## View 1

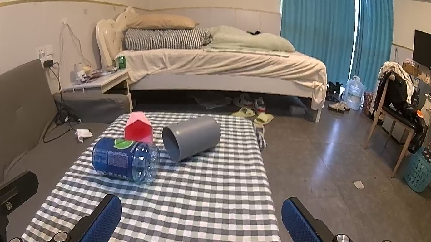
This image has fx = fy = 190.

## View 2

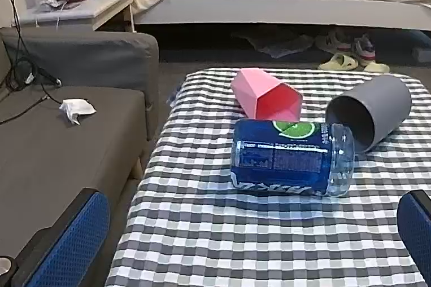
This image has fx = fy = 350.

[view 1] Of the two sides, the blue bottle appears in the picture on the left.
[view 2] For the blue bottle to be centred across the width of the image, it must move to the left.
